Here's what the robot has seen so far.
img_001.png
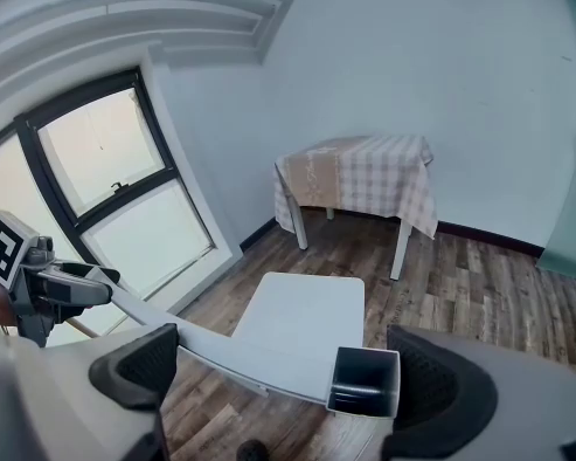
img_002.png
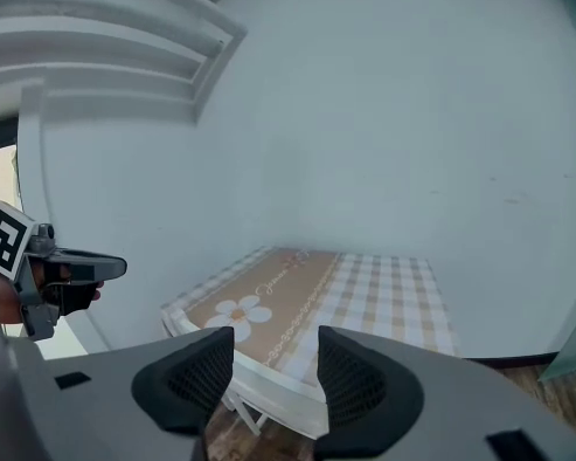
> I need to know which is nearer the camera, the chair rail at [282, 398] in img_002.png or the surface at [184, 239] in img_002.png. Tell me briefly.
Looks like the chair rail at [282, 398] in img_002.png.
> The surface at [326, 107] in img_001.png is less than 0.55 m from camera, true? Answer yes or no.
no
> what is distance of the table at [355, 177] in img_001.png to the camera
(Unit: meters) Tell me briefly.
Somewhere near 0.8 m.
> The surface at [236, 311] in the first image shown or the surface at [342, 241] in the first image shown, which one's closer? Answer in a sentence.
The surface at [236, 311] in the first image shown is nearer the lens.
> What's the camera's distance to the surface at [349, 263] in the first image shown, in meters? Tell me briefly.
1.2 m.
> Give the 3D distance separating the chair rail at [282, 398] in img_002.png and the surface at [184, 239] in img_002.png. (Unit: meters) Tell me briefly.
Around 1.0 m.
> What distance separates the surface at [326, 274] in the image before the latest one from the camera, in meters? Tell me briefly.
Depth: 1.2 m.
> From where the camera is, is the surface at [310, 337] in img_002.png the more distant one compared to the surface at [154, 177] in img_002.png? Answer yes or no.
no
